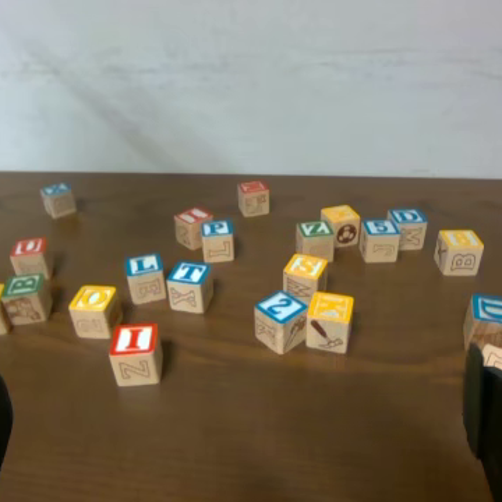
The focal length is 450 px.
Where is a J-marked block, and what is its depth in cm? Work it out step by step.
Location: (96, 313)
Edges: (70, 312), (122, 312)
Size in pixels = 122 − 70 = 52 px
True size ≈ 3.9 cm
Distance from the camera = focal length × true size / size in pixels = 450 × 3.9 / 52 = 33.8 cm
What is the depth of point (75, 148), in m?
0.646
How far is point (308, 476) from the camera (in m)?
0.253
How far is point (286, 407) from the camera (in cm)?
29.3
